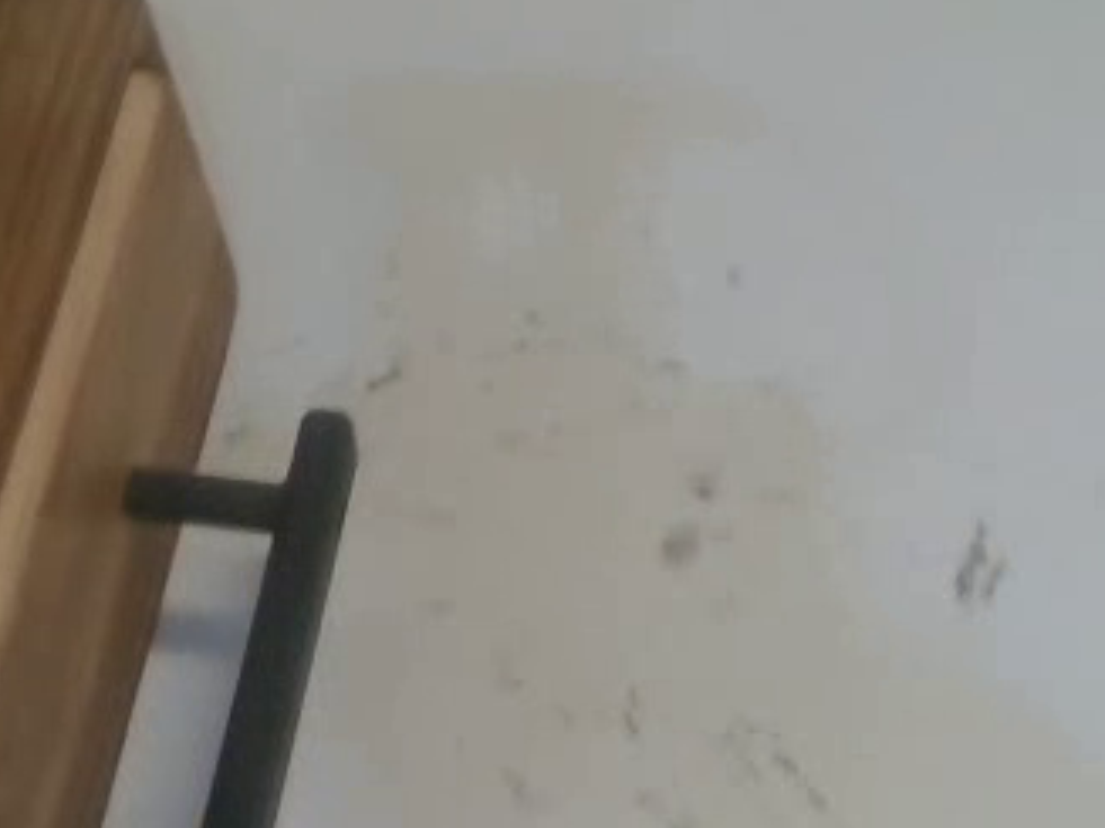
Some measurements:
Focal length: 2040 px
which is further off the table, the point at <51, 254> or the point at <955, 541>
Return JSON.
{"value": "point at <51, 254>"}
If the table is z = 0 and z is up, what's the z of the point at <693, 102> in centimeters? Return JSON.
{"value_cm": 0.0}
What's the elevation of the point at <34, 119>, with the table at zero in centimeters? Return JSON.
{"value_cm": 13.4}
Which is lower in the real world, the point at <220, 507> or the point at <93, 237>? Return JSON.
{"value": "point at <220, 507>"}
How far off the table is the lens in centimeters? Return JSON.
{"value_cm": 50.7}
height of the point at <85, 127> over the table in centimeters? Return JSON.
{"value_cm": 13.2}
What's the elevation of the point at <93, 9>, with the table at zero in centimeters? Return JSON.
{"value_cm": 13.4}
